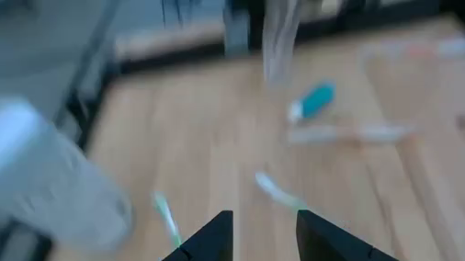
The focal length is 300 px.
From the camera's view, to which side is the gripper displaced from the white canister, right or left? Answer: right
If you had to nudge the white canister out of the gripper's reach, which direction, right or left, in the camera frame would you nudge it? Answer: left
